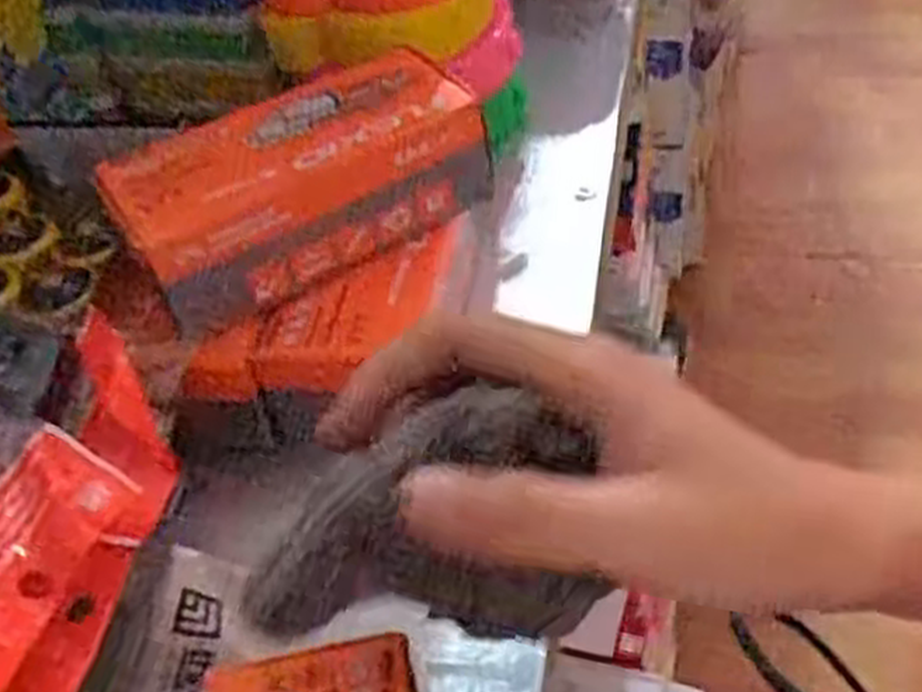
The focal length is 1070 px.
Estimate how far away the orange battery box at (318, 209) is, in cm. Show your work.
Edges: (127, 249), (479, 105)
Actual span ≈ 13.9 cm
Span in the image = √((479 - 127)² + (249 - 105)²) = 380 px
Distance = focal length × actual span / span in the image = 1070 × 13.9 / 380 = 39.1 cm
